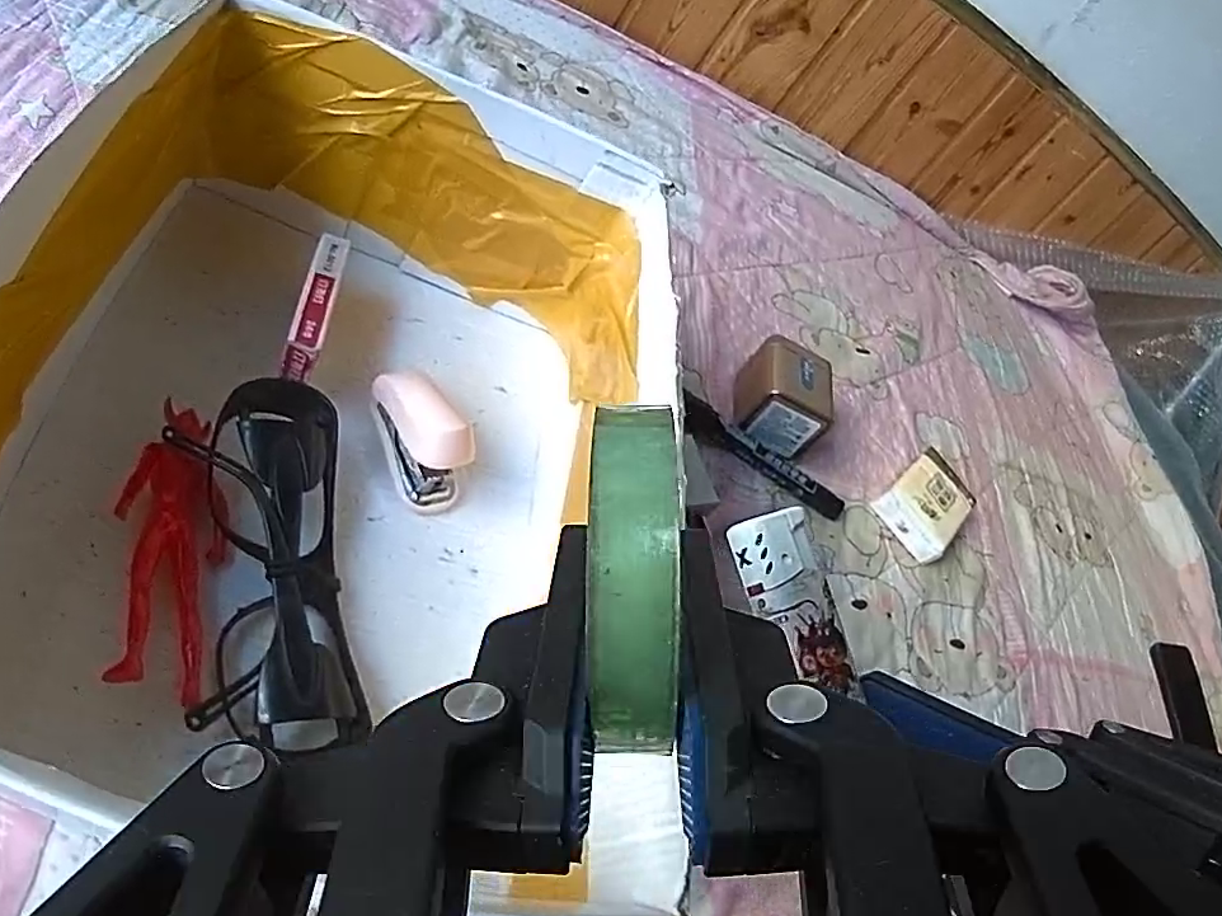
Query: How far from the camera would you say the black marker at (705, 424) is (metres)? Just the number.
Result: 0.439
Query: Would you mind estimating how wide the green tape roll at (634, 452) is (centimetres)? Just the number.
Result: 1.1
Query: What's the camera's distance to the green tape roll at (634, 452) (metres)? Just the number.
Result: 0.101
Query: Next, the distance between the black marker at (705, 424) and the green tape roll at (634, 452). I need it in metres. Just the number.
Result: 0.342
